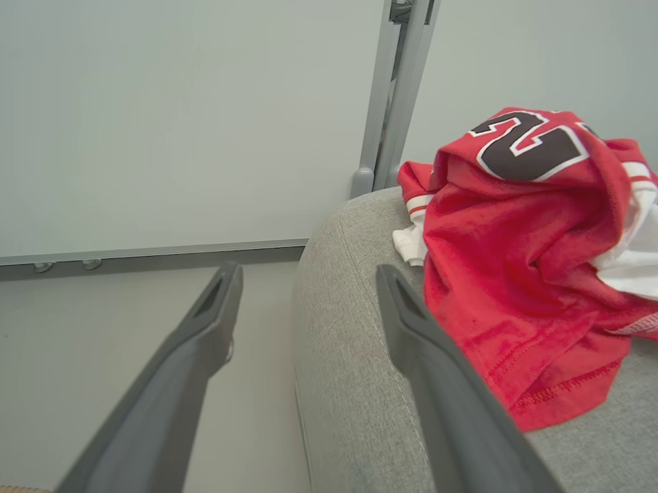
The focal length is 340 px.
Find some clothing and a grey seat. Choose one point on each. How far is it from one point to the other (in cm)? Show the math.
Clothing: at (569, 242), depth ≈ 16.8 cm
Grey seat: at (651, 444), depth ≈ 14.4 cm
Gap in the image plane ≈ 9.7 cm
Depth gap = 16.8 − 14.4 = 2.4 cm
Total distance = √(gap in the image plane² + depth gap²) = √(9.7² + 2.4²) = 10.0 cm
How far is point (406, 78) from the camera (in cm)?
53.3
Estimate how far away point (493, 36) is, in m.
0.504
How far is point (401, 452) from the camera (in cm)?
18.2
